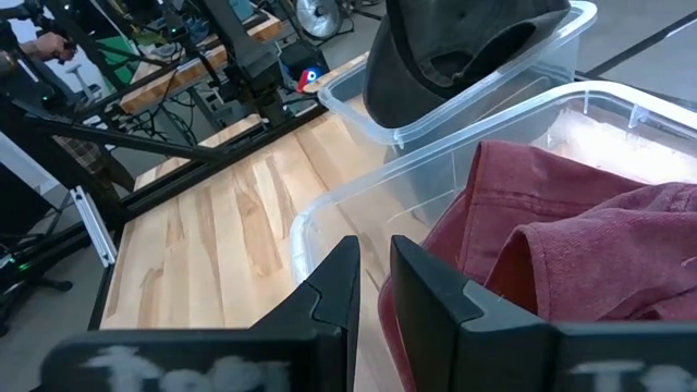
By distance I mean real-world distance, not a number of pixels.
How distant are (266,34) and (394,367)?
153.3cm

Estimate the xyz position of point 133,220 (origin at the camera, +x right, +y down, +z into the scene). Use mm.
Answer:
(-416, 49, 682)

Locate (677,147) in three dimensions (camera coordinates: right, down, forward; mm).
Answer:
(201, -29, 213)

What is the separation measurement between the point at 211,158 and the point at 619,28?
248.5cm

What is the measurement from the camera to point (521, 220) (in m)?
0.251

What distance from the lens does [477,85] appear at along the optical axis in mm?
340

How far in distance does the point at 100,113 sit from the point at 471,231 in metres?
1.761

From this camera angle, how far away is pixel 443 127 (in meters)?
0.347

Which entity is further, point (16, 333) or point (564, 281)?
point (16, 333)

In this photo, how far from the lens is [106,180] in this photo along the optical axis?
26.37 inches

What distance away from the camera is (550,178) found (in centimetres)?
25.2

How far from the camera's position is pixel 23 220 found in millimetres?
2821

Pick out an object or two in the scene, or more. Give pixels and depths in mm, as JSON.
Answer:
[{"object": "maroon hat", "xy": [566, 228], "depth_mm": 136}]

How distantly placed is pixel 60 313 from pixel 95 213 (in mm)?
1918

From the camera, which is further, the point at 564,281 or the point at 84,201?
the point at 84,201

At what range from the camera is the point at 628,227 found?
5.13 inches

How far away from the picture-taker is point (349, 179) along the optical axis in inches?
20.99

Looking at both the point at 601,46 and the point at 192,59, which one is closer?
the point at 192,59
